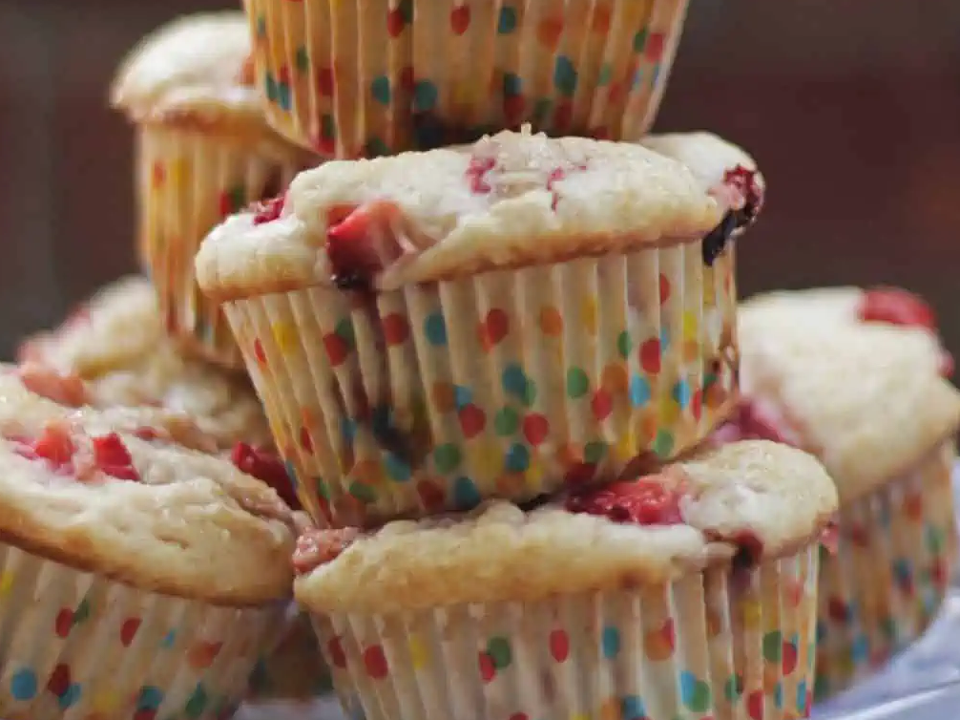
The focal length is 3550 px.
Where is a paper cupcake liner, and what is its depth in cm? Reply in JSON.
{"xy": [585, 663], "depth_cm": 46.8}
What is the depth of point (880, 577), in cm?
53.5
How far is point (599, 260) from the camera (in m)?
0.472
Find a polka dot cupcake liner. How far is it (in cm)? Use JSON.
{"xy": [492, 380], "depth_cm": 47.0}
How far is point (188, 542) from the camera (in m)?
0.481
